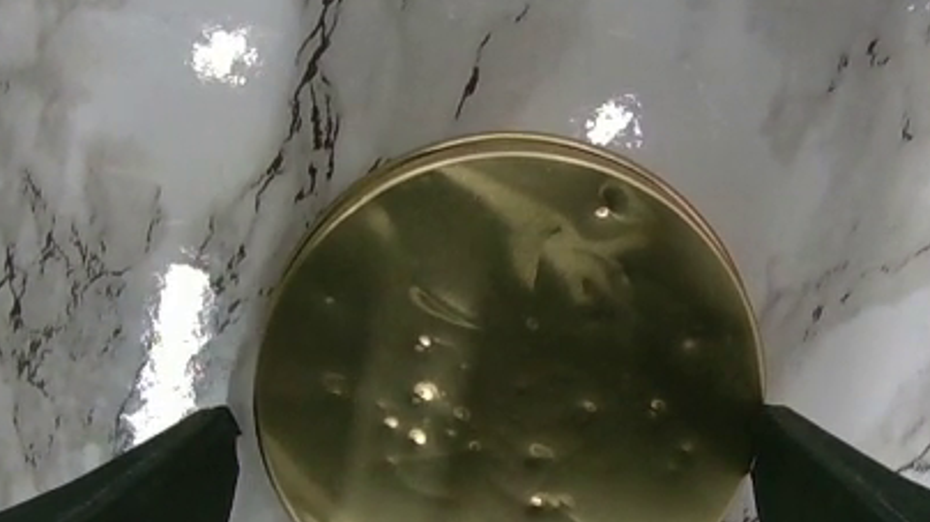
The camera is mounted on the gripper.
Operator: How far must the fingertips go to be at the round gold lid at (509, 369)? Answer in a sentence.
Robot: The distance separating the round gold lid at (509, 369) from the fingertips is 11 millimeters.
